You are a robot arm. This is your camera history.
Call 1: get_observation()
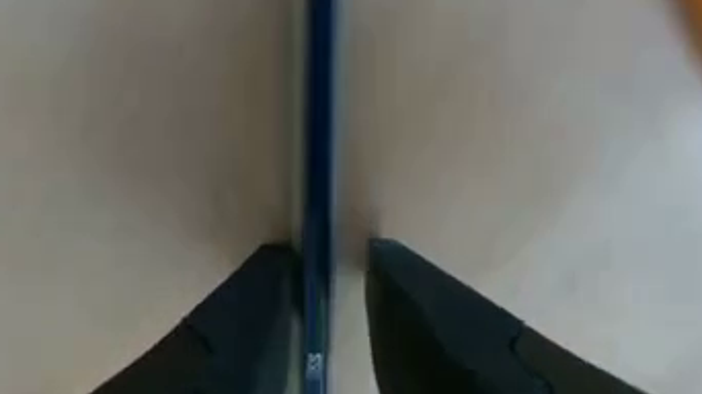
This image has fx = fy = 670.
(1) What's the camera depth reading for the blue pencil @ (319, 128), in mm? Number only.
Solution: 102
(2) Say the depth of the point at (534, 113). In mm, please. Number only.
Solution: 114
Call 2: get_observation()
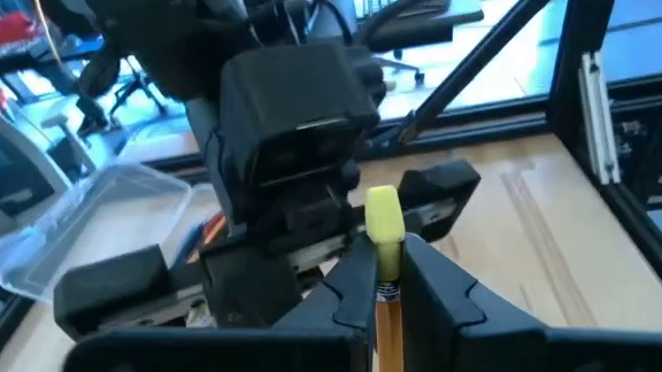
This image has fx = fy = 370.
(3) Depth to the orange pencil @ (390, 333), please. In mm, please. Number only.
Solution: 100
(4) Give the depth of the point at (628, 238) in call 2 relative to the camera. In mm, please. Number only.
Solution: 367
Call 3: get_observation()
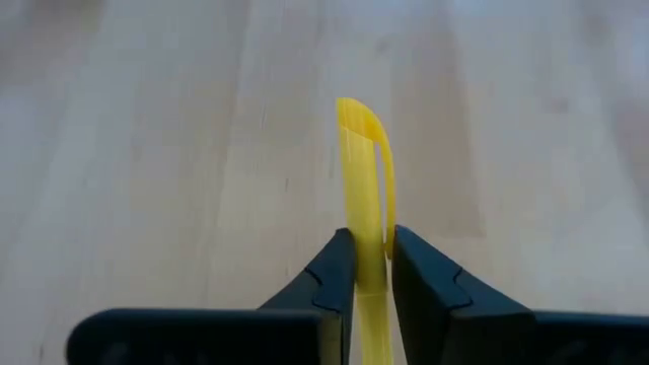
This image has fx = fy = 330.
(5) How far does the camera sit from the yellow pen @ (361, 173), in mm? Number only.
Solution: 105
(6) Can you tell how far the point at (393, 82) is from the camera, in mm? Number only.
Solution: 207
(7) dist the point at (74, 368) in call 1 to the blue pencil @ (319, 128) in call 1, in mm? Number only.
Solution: 60
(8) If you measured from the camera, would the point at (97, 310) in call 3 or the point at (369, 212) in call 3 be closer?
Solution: point at (369, 212) in call 3
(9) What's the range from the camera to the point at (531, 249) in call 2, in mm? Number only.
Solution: 381
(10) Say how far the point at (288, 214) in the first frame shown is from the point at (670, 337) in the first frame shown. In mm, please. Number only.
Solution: 86
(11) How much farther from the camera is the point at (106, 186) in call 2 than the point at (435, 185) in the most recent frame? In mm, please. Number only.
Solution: 425
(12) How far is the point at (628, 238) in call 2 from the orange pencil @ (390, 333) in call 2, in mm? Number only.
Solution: 390
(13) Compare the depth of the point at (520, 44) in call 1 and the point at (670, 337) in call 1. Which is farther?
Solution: point at (670, 337) in call 1
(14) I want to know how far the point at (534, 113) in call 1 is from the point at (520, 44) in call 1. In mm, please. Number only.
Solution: 13
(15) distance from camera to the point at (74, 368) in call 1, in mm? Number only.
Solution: 112
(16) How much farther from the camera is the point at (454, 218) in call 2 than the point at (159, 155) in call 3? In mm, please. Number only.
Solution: 27
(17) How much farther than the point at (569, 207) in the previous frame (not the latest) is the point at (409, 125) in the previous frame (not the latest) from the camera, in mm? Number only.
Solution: 79
